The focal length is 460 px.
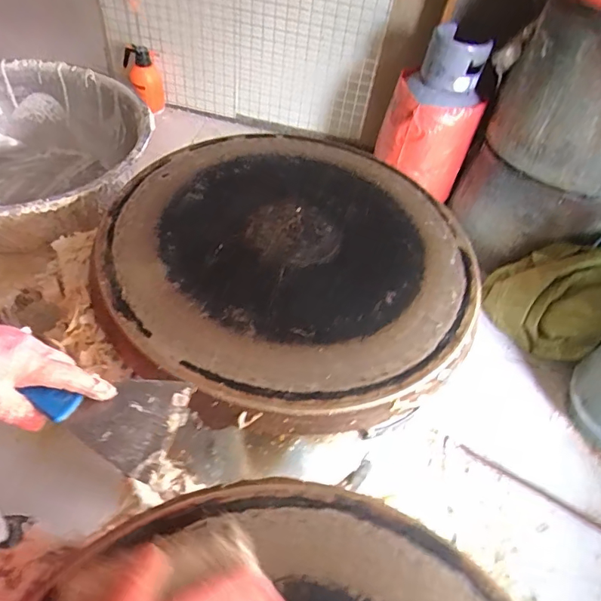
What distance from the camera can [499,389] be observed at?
126.8 cm

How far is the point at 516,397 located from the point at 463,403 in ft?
0.524

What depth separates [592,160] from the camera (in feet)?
3.678

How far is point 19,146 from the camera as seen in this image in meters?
1.010

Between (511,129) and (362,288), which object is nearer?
(362,288)

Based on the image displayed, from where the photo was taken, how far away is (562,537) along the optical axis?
3.590 feet

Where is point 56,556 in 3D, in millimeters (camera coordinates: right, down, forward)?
(-255, 268, 479)

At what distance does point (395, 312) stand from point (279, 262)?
0.179 m

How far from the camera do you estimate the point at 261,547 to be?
0.446 meters

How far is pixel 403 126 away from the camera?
4.507ft

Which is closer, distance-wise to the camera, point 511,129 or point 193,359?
point 193,359

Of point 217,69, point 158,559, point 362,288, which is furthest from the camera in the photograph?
point 217,69

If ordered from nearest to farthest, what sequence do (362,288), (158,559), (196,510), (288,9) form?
(158,559)
(196,510)
(362,288)
(288,9)

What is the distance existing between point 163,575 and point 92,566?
0.071 meters

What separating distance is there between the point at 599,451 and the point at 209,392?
3.642ft

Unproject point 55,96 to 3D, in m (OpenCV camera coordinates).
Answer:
(-0.551, -0.460, 1.006)

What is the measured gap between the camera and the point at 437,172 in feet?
4.567

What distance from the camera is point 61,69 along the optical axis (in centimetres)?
96.9

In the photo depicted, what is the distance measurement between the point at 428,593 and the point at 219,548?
7.92 inches

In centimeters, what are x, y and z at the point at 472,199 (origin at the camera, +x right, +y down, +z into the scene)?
(54.4, -32.0, 145.7)

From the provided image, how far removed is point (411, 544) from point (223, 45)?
175.9cm

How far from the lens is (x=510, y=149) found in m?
1.253
